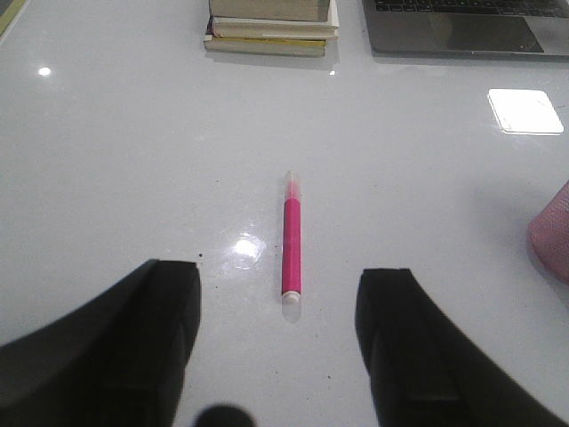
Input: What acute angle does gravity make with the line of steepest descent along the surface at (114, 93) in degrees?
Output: 90°
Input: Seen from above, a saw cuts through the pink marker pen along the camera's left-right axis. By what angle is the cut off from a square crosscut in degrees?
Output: 1°
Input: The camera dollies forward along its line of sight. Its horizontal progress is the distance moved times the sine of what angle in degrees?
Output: 36°
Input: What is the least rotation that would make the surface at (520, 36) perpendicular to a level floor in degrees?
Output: 89°
